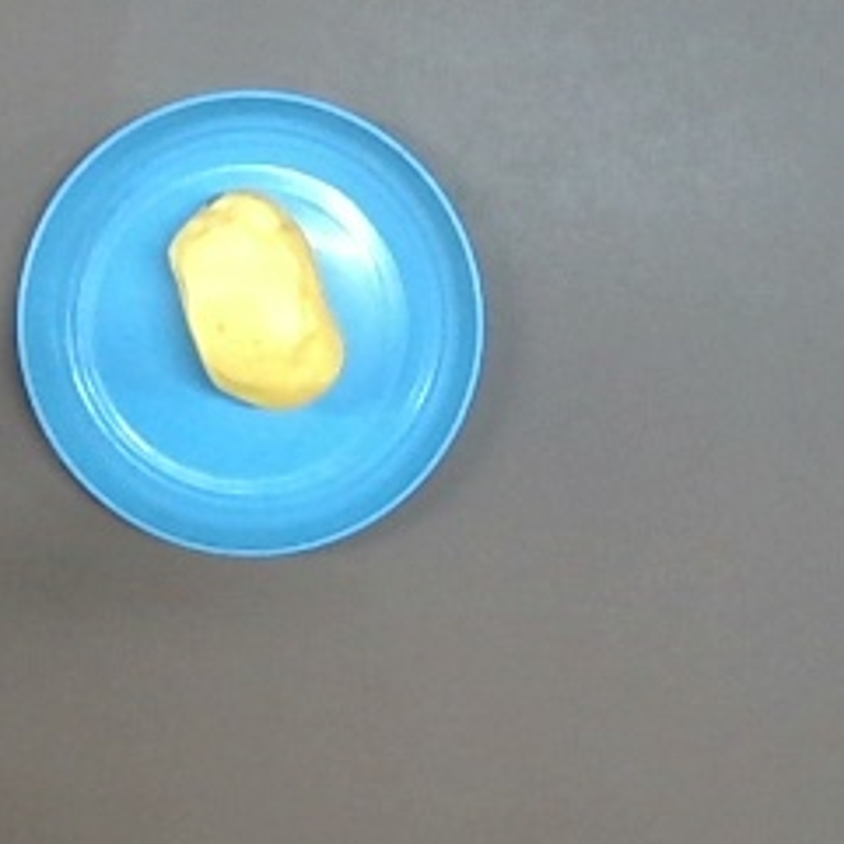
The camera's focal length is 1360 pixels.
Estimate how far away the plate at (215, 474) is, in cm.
57.9
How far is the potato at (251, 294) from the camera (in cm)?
55.4
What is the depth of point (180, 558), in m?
0.61
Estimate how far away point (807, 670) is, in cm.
61.6
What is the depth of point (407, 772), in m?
0.62
